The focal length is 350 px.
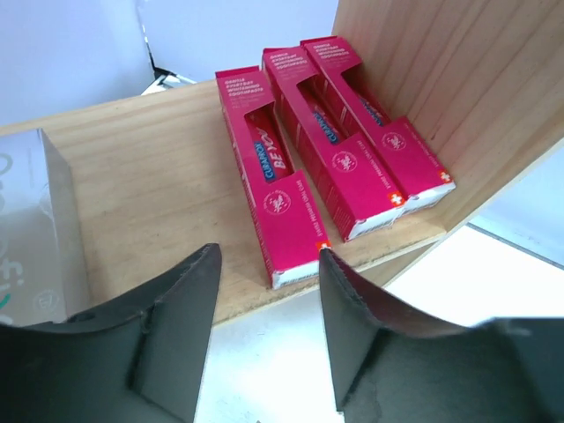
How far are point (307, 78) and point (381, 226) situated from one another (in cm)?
12.5

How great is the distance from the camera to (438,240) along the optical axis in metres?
0.260

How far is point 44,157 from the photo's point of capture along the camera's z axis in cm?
20.7

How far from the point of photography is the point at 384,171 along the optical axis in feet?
0.741

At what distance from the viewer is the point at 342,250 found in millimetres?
234

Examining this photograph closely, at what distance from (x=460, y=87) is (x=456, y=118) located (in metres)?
0.018

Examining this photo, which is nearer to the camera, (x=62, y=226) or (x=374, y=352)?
(x=374, y=352)

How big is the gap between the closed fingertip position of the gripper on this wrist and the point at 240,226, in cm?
9.1

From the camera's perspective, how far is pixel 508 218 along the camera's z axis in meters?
0.497

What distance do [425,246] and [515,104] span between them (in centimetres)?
13.4

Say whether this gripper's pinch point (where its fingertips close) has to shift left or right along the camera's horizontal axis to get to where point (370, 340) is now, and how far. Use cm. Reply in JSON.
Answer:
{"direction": "right", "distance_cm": 2.2}

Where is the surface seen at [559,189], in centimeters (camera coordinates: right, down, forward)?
(34.5, -3.2, 42.3)

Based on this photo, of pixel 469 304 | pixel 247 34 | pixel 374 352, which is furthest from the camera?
pixel 247 34

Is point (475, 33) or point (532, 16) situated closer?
point (532, 16)

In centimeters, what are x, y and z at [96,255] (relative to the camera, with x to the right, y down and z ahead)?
(-11.7, 2.5, 22.0)

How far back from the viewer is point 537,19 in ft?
0.495

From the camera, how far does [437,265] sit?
0.471m

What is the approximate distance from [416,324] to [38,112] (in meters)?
0.550

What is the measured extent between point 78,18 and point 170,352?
0.518 metres

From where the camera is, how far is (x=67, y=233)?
0.662 feet

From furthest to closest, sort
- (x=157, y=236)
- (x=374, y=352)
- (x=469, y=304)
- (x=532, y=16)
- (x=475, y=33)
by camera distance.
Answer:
1. (x=469, y=304)
2. (x=157, y=236)
3. (x=475, y=33)
4. (x=532, y=16)
5. (x=374, y=352)

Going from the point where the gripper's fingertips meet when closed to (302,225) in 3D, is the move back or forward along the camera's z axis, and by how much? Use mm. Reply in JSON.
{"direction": "forward", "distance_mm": 52}

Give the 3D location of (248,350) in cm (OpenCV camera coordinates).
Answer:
(-3.6, 15.7, 40.2)

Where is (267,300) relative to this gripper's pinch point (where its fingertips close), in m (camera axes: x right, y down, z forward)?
(-0.003, 0.035, 0.066)

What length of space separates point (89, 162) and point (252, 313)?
162 mm

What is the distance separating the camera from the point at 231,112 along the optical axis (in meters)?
0.242

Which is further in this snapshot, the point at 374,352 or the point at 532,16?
the point at 532,16
